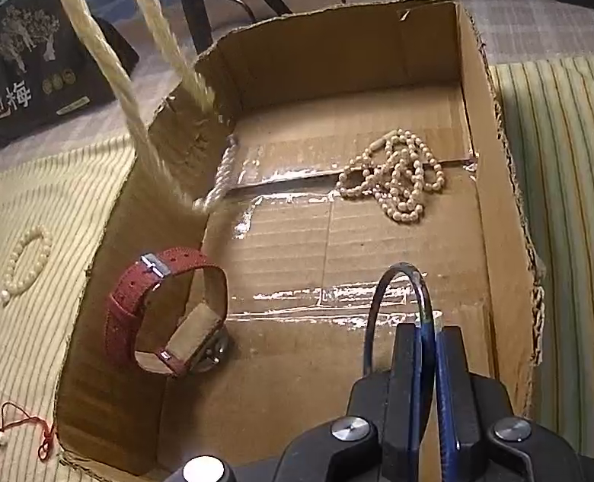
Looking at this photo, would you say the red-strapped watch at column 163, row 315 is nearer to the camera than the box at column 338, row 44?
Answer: yes
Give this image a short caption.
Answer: Gripper placing jewelry in a cardboard box
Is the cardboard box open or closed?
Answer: Open
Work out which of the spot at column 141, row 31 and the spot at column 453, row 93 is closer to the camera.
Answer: the spot at column 453, row 93
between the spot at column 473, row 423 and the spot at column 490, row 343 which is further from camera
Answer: the spot at column 490, row 343
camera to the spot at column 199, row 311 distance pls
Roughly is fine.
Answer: 22 cm
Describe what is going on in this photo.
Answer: A black gripper holds a thin ring-shaped item over a cardboard box with a rope handle. A watch with a red strap and a beaded necklace lie inside the box. The box rests on striped fabric, with a pale beaded bracelet and a bit of red cord beside it.
